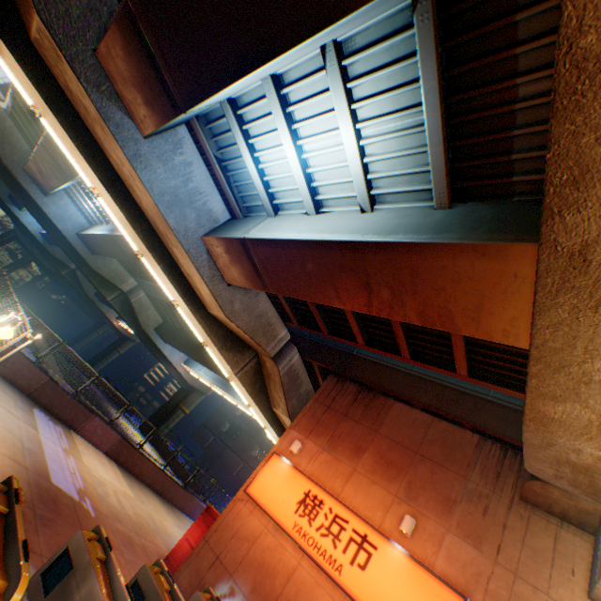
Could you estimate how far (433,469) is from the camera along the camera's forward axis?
9312mm

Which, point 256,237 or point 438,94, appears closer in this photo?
point 438,94

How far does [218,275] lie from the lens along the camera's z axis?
11.4 metres

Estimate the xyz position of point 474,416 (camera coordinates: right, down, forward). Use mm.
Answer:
(5910, 3935, 10195)

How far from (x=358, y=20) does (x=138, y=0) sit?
185 inches

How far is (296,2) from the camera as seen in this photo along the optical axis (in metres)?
4.20

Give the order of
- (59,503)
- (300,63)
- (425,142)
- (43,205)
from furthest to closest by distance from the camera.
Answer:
(43,205)
(59,503)
(300,63)
(425,142)

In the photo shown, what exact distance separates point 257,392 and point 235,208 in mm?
9579

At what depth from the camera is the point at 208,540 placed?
9.91m

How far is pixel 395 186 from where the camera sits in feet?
22.0

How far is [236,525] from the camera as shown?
998 cm

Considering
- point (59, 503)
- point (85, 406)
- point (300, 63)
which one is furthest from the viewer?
point (85, 406)

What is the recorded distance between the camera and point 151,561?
923 centimetres

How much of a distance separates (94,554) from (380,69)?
9164mm

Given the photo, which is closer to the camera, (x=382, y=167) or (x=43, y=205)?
(x=382, y=167)

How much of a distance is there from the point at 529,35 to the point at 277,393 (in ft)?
48.7

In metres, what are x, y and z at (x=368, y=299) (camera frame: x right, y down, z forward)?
(1.62, -0.03, 7.14)

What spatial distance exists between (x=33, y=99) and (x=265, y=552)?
15.0 meters

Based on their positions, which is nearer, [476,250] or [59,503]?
[476,250]

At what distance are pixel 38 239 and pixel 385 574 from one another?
184ft

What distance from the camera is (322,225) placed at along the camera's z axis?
7527mm

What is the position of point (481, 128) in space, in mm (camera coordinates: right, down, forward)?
(3062, -2919, 5090)

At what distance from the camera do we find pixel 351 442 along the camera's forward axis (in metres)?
10.9
